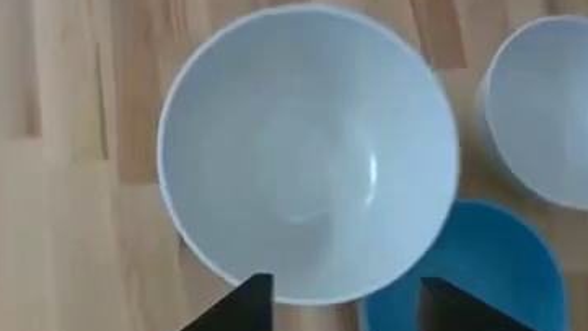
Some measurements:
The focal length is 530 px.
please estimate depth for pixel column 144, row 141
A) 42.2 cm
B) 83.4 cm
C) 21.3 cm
A)
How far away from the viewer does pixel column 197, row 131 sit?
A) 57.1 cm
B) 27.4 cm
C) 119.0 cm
B)
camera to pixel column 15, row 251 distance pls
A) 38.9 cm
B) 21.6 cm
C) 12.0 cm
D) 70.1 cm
A)
